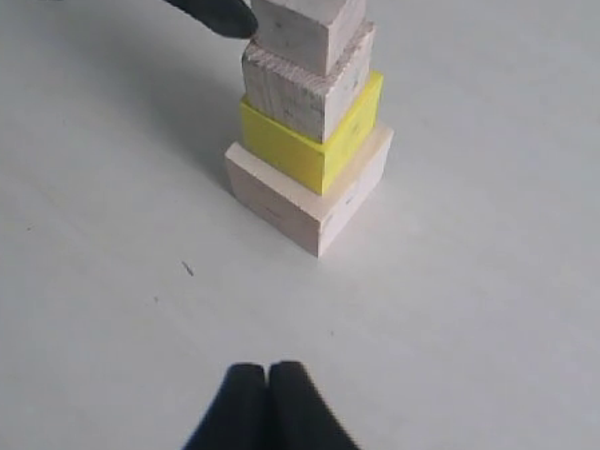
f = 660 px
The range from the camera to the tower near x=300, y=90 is 0.324 m.
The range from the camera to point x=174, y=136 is 0.530 m.
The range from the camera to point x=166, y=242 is 0.498 m.
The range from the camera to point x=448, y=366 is 0.460 m.
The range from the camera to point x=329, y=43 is 0.297 m.
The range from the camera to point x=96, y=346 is 0.471 m.
